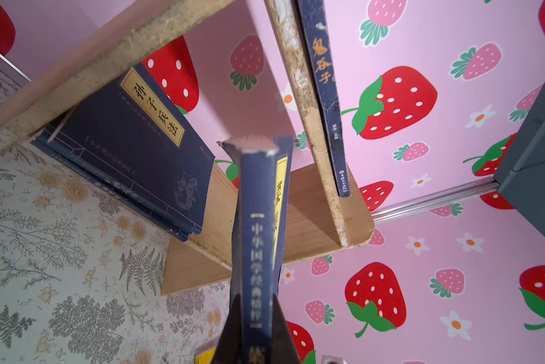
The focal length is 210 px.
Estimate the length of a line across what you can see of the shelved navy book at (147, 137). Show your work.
Real size ≈ 13.4 cm
Edges: (111, 194), (171, 102)
Size in the image = √((171 - 111)² + (194 - 102)²) = 110 px
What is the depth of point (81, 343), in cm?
32.7
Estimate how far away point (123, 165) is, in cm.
20.9
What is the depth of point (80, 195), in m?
0.394
